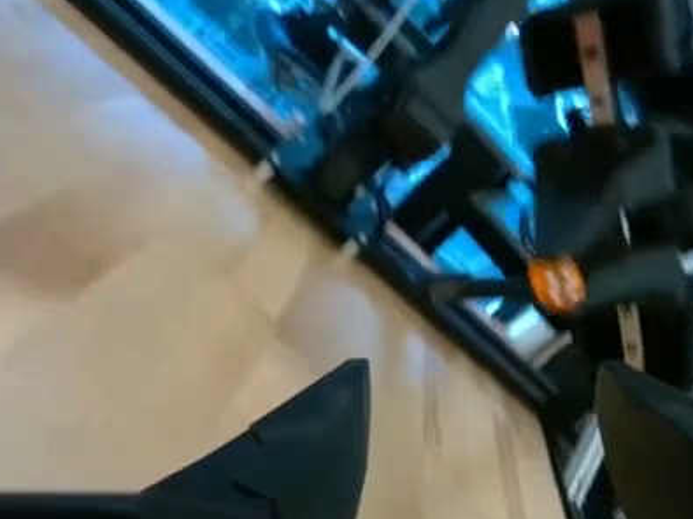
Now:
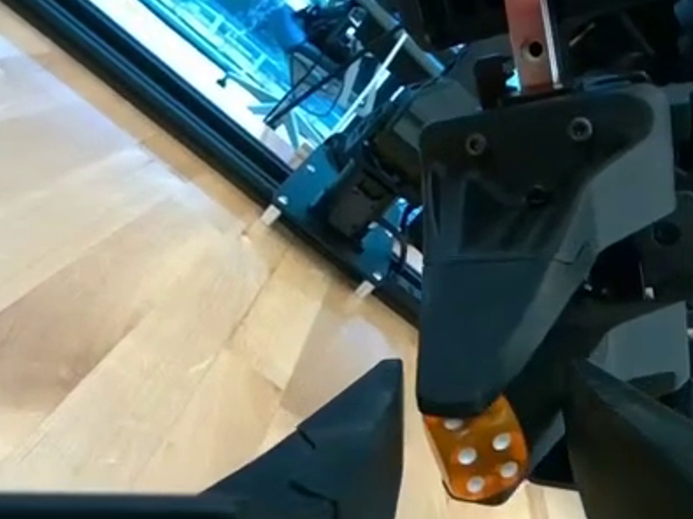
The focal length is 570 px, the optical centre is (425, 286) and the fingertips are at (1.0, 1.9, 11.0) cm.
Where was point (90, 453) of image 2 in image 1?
[102, 344]
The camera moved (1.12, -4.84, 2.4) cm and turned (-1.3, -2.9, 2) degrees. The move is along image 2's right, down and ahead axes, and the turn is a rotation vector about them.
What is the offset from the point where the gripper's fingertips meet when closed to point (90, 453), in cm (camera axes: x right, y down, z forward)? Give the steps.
Same point in image 1: (102, 344)
Lens distortion: small
Corrected for the turn = (102, 344) rotated by (1.3, 2.9, -2) degrees = (142, 340)
Shift in y = 340 - 453 = -113 px
Pixels from centre = 340 - 286 = 54 px
Depth = (focal length * move down - pixels from centre * move ahead) / shift = (570 * (-4.84) - 54 * 2.4) / (-113) = (-2758.8 - 129.6) / (-113) = -2888.4 / (-113) = 25.6 cm
Right of the camera ≈ -15.3 cm
Down from the camera ≈ 7.6 cm
From the fingertips = (right, down, depth) - fingertips = (-15.3, 7.6, 25.6) - (1.0, 1.9, 11.0) = (-16.3, 5.7, 14.6) cm
Is that point where the fingertips would close? no
